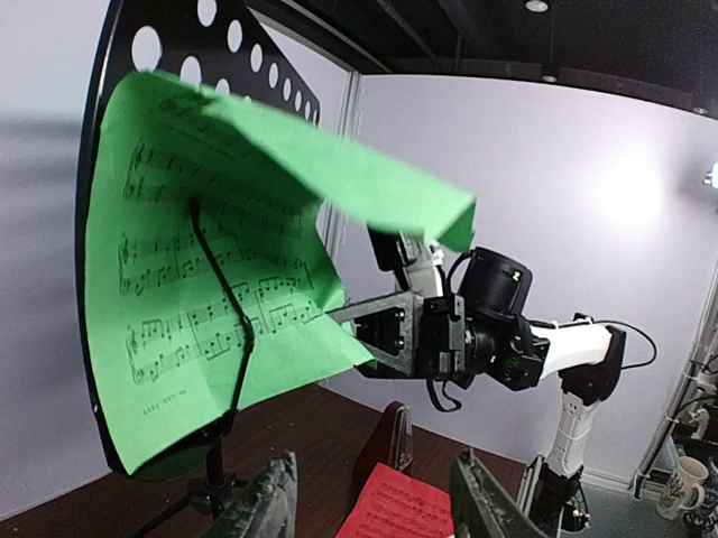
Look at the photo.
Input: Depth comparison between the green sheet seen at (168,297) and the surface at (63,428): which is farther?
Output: Farther: the surface at (63,428)
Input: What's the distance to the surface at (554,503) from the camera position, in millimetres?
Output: About 634 millimetres.
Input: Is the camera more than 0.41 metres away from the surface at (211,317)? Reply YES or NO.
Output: NO
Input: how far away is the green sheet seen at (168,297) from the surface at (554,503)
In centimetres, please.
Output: Approximately 81.8 centimetres.
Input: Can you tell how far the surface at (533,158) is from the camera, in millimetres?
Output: The surface at (533,158) sits about 791 millimetres away.
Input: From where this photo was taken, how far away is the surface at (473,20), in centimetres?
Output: Roughly 239.8 centimetres from the viewpoint.
